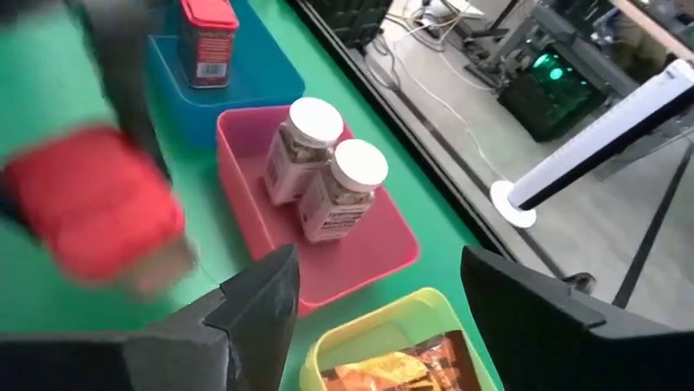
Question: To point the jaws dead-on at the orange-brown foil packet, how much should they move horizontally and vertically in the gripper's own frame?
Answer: Right by 5 cm and down by 17 cm.

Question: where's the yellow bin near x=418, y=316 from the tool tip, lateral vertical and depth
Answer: Right by 5 cm, down by 15 cm and forward by 16 cm.

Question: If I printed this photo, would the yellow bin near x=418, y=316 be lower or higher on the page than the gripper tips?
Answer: Lower.

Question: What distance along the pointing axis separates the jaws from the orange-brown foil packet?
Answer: 12 cm.

